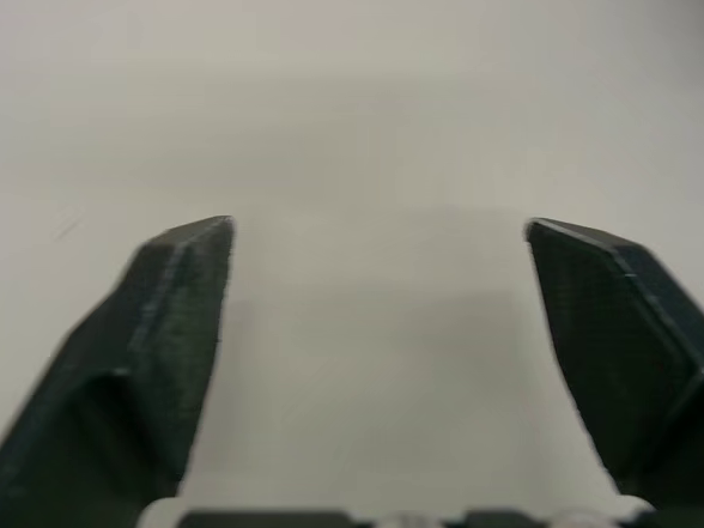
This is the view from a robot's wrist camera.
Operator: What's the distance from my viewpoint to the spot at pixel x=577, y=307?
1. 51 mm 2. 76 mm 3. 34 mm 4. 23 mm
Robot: 2.
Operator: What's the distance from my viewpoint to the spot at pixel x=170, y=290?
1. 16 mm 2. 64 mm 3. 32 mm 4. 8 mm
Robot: 2.
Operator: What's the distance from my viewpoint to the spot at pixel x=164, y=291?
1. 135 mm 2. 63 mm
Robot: 2.
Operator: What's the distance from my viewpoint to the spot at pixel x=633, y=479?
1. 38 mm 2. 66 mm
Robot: 2.
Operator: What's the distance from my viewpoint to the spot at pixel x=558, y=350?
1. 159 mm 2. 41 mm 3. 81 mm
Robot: 3.
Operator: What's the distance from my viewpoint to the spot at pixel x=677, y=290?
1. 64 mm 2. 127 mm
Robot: 1.
